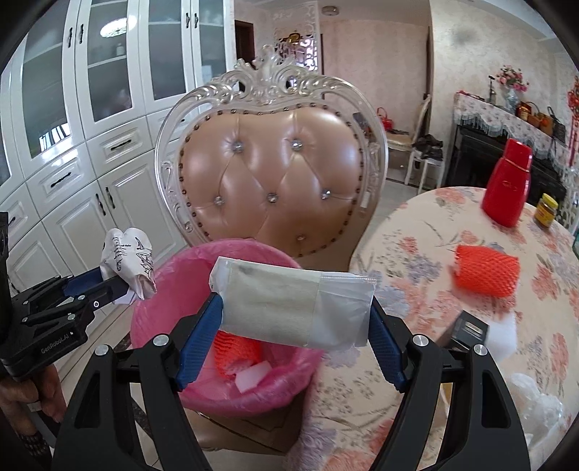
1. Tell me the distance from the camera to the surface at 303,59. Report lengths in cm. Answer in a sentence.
As far as I can tell, the surface at 303,59 is 243 centimeters from the camera.
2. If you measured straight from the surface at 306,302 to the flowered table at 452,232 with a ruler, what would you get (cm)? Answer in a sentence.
The surface at 306,302 and the flowered table at 452,232 sit about 45 centimeters from each other.
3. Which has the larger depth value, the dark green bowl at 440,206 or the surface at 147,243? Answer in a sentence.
I don't see the dark green bowl anywhere in the frame.
